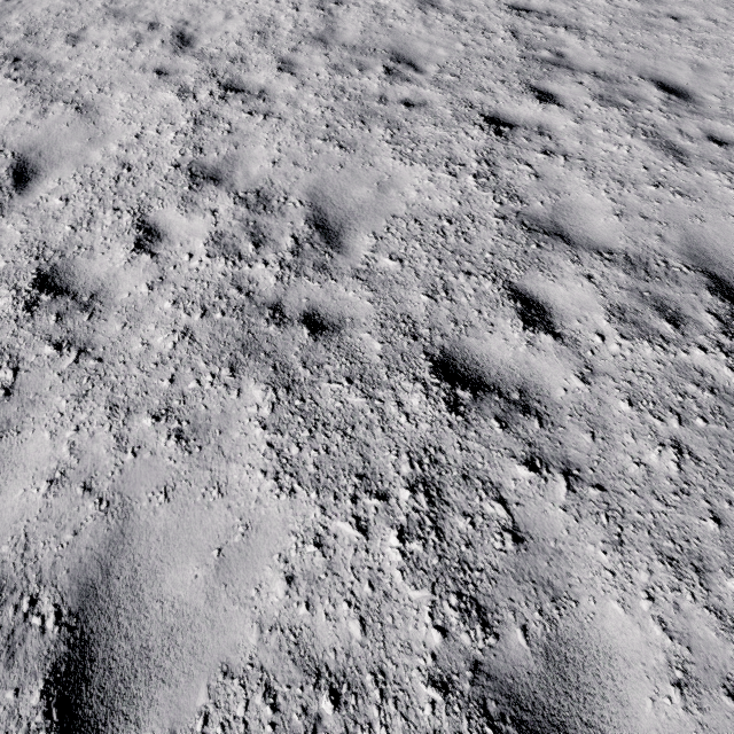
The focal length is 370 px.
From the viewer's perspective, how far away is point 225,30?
6.79 metres

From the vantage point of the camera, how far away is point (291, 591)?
7.43 feet

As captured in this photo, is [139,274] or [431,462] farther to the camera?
[139,274]

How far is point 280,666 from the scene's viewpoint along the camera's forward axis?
2.07m

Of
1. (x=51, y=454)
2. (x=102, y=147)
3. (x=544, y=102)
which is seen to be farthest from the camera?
(x=544, y=102)

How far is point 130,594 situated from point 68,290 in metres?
3.01

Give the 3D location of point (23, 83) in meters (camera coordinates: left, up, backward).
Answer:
(5.48, 4.53, -5.86)

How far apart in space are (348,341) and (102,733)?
2.83 meters

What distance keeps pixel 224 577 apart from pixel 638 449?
3.02 m

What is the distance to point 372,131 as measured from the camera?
5051 millimetres

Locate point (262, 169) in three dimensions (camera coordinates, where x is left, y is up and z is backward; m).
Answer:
(1.33, 2.50, -4.64)

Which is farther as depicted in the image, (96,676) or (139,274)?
(139,274)

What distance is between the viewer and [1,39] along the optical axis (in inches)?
261

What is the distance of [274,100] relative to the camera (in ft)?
18.0

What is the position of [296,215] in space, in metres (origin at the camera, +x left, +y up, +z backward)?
(0.80, 1.73, -4.19)

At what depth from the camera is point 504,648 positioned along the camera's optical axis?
2.10 meters

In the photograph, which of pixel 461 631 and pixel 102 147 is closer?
pixel 461 631

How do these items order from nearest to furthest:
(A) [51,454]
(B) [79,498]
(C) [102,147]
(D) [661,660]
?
1. (D) [661,660]
2. (B) [79,498]
3. (A) [51,454]
4. (C) [102,147]

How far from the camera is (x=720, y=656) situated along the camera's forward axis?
2.06m

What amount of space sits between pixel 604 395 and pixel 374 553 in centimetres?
220

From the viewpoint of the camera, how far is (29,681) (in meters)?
2.05

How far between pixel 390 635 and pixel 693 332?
3.55 m

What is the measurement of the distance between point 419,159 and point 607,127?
2677 millimetres
